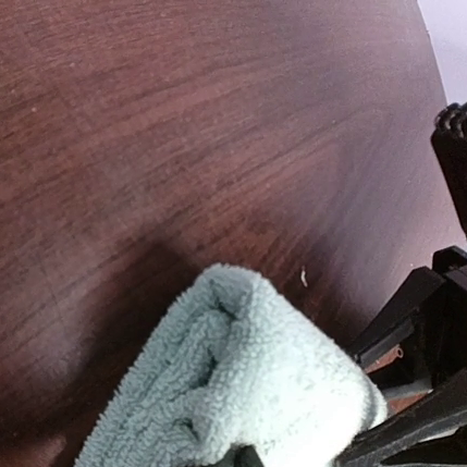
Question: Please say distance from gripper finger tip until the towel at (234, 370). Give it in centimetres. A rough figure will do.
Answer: About 3 cm.

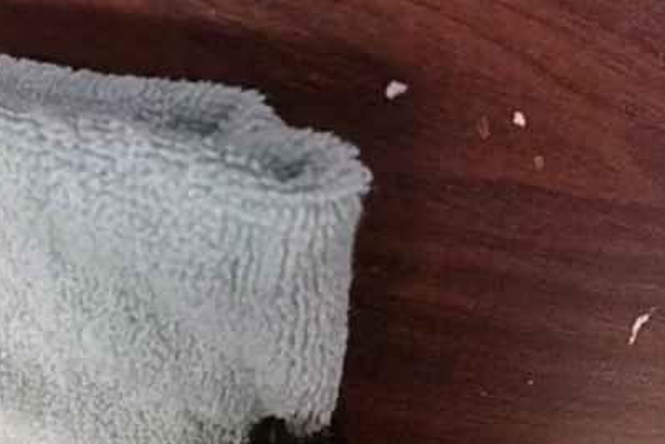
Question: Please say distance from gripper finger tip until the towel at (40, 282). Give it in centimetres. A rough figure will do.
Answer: About 5 cm.

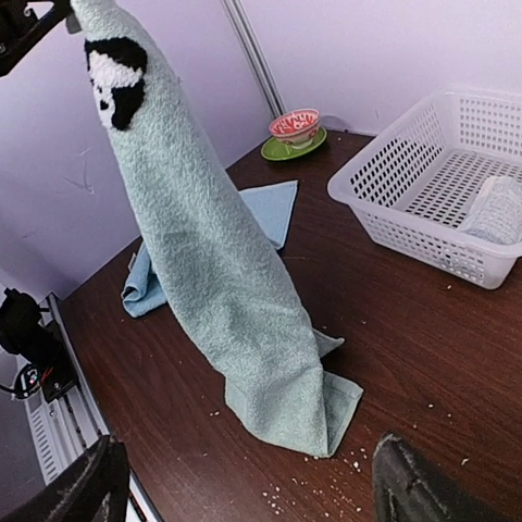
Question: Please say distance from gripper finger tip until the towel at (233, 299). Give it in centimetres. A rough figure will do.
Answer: About 19 cm.

